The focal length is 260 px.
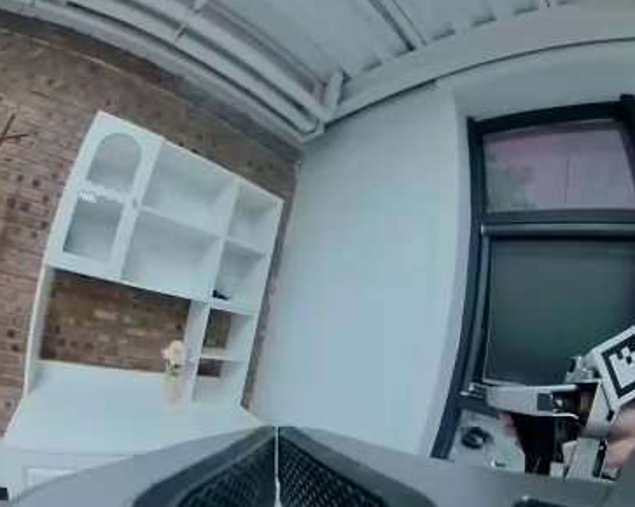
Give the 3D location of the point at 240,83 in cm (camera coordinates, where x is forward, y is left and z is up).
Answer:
(139.9, 40.8, 100.6)

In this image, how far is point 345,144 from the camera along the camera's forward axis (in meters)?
1.811

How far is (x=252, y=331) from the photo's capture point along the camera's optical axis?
1295mm

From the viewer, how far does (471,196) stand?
4.442 feet

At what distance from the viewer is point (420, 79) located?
1455 millimetres

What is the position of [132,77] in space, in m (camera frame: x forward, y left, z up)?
(1.163, 0.977, 1.042)

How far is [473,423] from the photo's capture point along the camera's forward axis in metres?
1.098

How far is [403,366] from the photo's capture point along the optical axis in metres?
1.068

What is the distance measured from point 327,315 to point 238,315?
19.73 inches

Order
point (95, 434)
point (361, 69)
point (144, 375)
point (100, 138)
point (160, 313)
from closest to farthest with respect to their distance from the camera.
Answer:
point (95, 434) < point (100, 138) < point (144, 375) < point (160, 313) < point (361, 69)

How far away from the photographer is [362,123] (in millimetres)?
1766

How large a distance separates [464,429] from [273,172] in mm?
1957

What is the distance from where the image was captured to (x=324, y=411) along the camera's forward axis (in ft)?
3.985

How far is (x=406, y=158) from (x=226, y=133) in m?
1.092

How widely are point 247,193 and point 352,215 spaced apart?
1.979 feet

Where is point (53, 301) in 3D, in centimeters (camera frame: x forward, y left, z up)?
(82.8, 118.2, -17.1)

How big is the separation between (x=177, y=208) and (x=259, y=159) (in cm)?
74.8

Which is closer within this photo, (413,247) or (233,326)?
(413,247)

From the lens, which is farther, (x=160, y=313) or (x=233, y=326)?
(x=233, y=326)

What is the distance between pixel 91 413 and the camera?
61.7cm

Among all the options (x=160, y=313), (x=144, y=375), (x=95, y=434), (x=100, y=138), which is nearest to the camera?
(x=95, y=434)

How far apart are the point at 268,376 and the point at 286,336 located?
303 mm

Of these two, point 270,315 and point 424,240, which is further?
point 270,315
